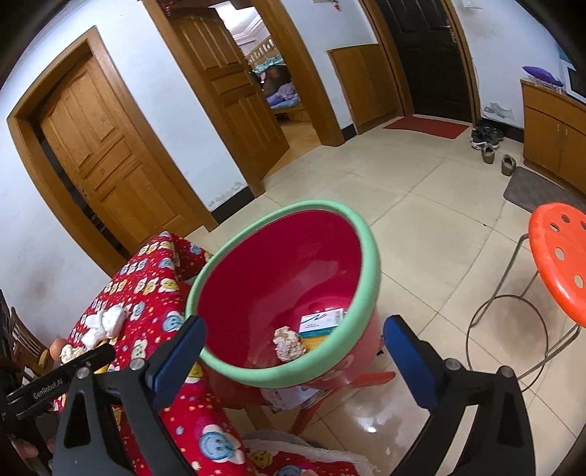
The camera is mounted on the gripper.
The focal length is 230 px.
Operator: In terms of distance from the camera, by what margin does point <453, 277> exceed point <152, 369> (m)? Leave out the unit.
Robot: 0.6
